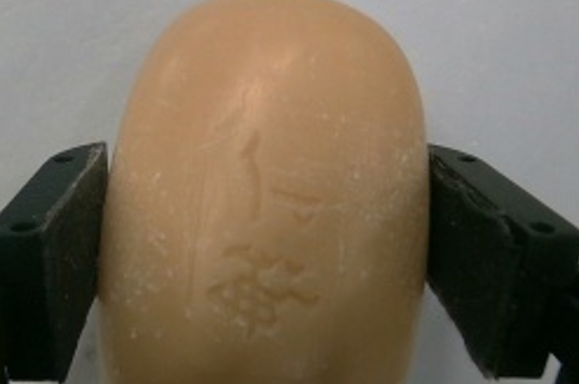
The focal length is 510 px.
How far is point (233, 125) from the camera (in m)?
0.080
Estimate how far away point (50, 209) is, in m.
0.077
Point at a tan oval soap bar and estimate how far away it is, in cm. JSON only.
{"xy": [266, 216], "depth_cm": 7.6}
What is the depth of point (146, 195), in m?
0.082
